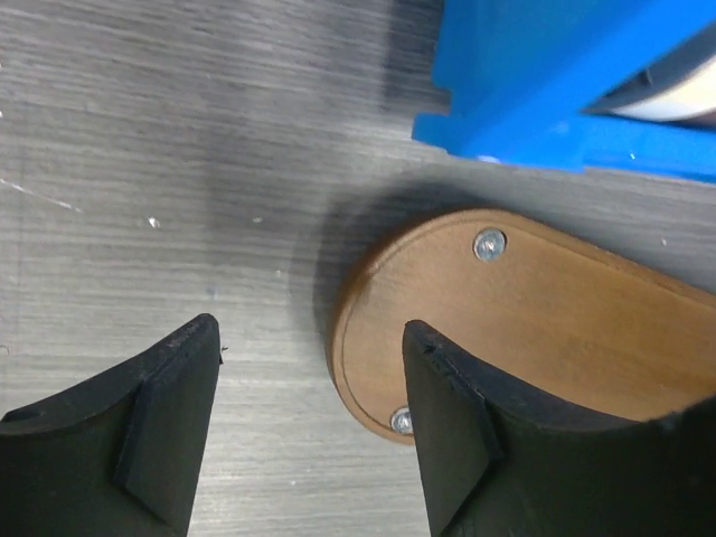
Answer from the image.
Does the camera see pixel 276,439 at a greater distance than pixel 0,74?
yes

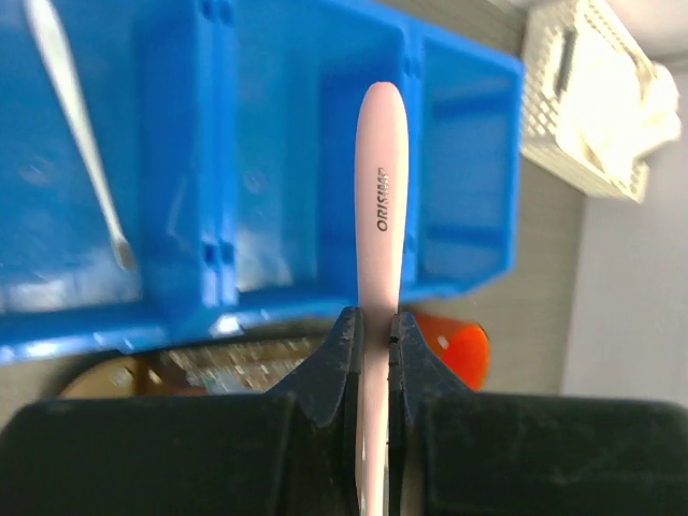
Does the camera see pixel 123,369 at a greater distance than pixel 446,261?
no

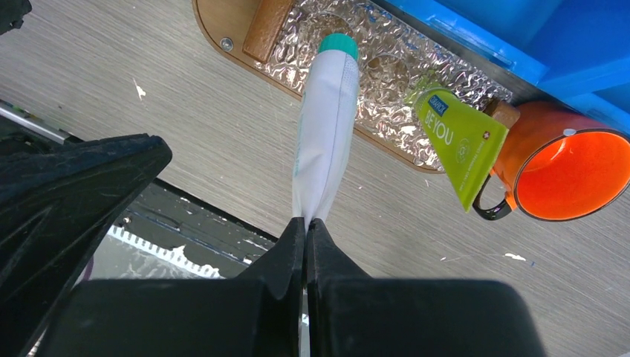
Does the camera see pixel 227,126 at a greater distance than pixel 17,262?
yes

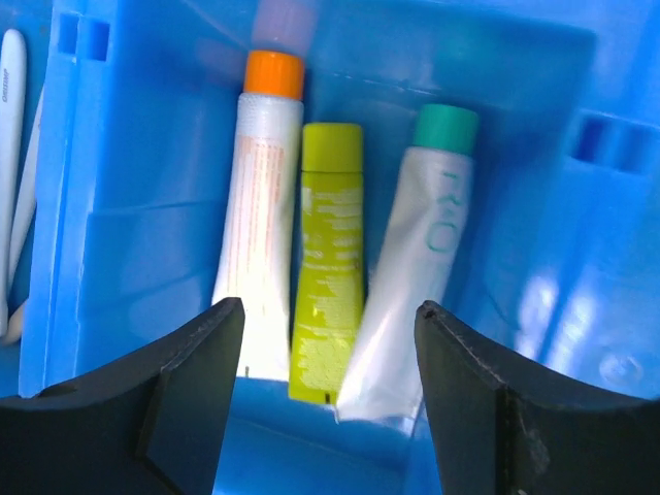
Does the camera see pixel 341,419 at a greater distance than pixel 63,36?
yes

